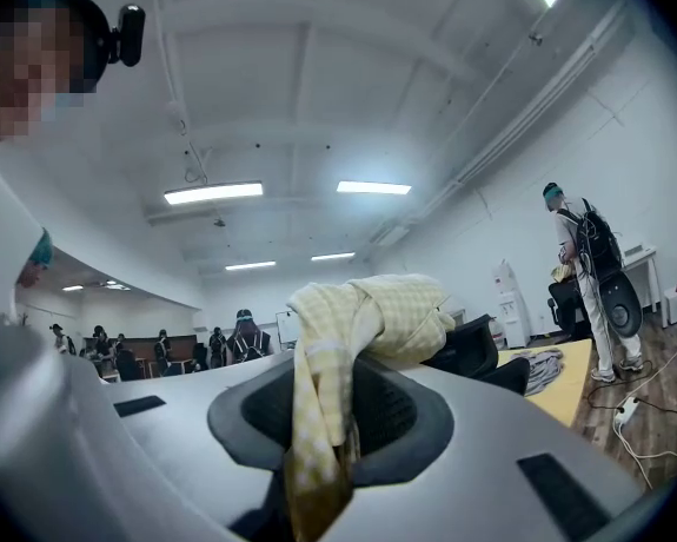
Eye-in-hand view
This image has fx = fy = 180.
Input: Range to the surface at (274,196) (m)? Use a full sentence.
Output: The surface at (274,196) has a depth from the camera of 3.26 metres.
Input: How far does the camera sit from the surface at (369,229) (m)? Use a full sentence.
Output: In this image, the depth of the surface at (369,229) is roughly 5.14 metres.
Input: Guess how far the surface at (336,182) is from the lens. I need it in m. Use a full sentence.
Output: From the lens, the surface at (336,182) is about 3.34 metres away.
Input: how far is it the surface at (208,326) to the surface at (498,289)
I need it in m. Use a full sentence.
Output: Between the surface at (208,326) and the surface at (498,289), the distance is 7.29 metres.
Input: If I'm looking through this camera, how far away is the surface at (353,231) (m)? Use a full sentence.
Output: From the lens, the surface at (353,231) is about 5.12 metres away.
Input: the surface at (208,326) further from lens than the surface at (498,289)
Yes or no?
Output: yes
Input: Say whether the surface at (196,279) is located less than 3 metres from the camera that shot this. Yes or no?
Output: no
